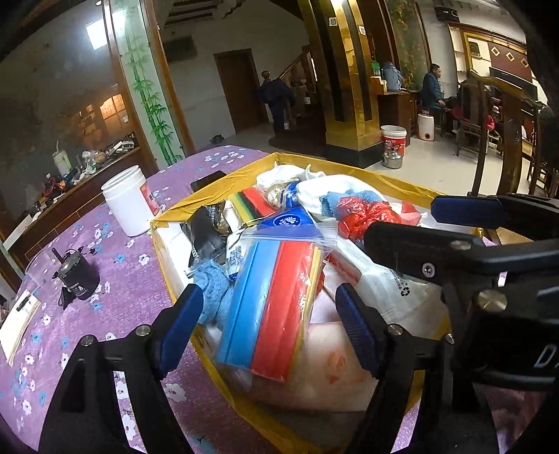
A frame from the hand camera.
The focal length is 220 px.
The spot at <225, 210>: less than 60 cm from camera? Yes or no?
yes

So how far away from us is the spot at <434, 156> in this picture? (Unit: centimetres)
194.4 cm

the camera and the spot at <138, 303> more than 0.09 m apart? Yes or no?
yes

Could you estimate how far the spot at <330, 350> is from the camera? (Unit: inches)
4.0 in

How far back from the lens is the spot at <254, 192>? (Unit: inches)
11.5 in

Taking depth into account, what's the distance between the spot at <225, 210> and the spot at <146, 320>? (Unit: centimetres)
17.1 cm

